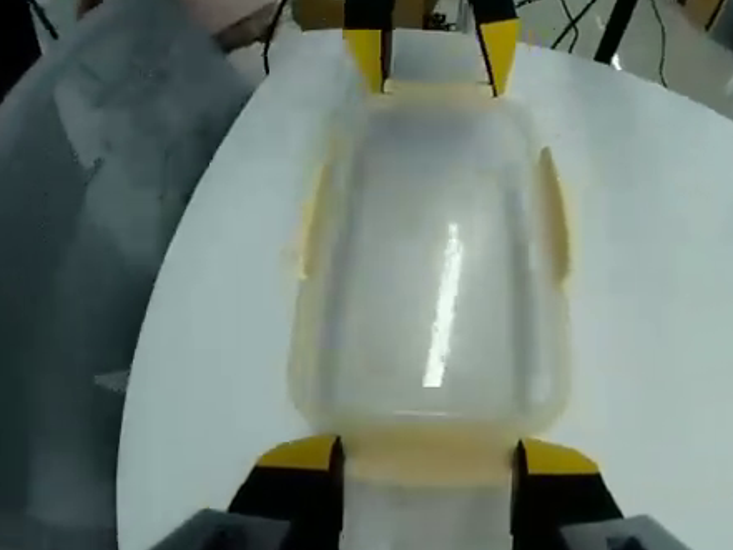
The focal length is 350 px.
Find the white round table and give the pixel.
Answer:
(722, 308)

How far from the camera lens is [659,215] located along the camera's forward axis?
184mm

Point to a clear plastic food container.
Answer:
[429, 258]

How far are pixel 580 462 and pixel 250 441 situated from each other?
0.15 metres

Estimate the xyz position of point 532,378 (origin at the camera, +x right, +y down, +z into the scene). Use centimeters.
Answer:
(8.2, 5.3, 15.7)

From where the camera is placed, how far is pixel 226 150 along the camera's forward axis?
9.96 inches

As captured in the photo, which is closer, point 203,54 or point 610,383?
point 610,383

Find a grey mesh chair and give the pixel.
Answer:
(73, 258)

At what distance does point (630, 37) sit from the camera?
4.823ft

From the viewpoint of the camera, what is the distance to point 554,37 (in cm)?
142.0

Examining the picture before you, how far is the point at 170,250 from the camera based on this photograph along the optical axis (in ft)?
0.72

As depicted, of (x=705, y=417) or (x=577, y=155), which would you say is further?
(x=577, y=155)

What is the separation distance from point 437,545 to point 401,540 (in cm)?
1.8

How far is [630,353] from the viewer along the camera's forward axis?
15.2 centimetres

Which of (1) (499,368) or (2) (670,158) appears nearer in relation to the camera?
(1) (499,368)

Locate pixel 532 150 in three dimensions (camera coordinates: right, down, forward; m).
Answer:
(0.115, -0.089, 0.217)

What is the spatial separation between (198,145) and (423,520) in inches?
12.25

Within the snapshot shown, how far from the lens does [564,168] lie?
20.8 cm

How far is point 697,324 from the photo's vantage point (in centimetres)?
14.8

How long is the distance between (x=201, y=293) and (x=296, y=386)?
8.7 centimetres
